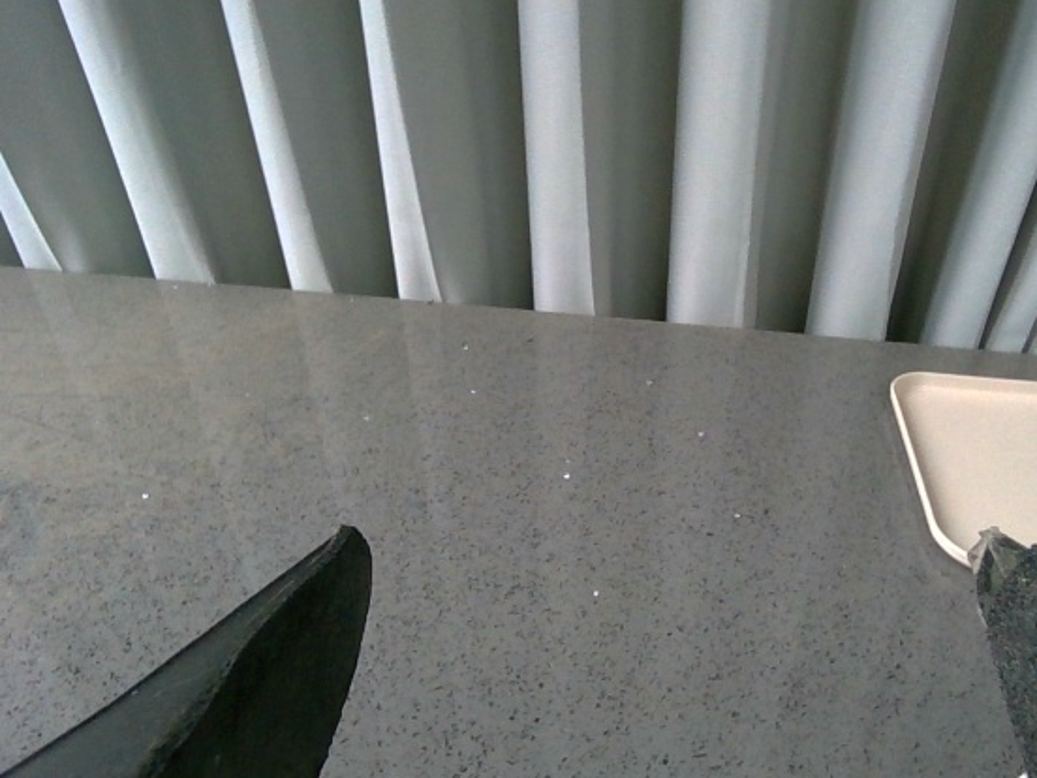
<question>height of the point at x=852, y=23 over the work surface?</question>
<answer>261 millimetres.</answer>
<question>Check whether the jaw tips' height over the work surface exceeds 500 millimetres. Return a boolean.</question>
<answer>False.</answer>
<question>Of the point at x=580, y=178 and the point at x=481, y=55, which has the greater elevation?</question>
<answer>The point at x=481, y=55.</answer>
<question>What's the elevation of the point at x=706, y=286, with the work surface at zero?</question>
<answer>43 millimetres.</answer>
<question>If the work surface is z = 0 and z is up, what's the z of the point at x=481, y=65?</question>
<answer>222 millimetres.</answer>
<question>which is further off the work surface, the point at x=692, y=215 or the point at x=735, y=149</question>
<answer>The point at x=735, y=149.</answer>
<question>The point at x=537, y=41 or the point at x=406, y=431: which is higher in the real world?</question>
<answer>The point at x=537, y=41.</answer>
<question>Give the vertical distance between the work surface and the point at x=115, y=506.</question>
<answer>0 millimetres.</answer>
